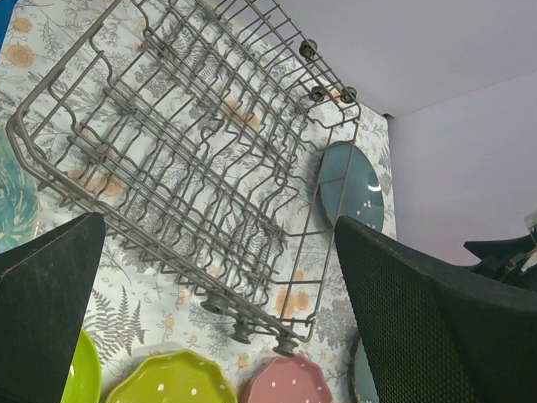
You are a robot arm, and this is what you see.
- fingertip-to-lime green dotted plate near column 180, row 380 lateral offset: Left: 5 cm
- distance from camera to the lime green dotted plate near column 180, row 380: 46 cm
